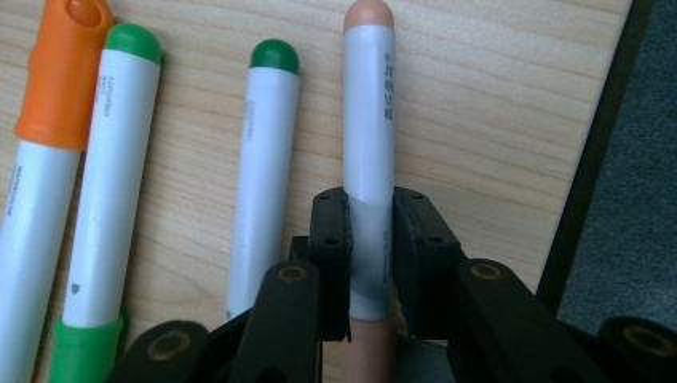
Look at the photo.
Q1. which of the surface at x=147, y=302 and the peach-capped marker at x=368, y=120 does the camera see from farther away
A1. The surface at x=147, y=302 is more distant.

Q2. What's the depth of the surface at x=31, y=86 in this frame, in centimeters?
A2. I'd say 9.9 centimeters.

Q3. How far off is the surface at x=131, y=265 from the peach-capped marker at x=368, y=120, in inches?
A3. roughly 3.6 inches

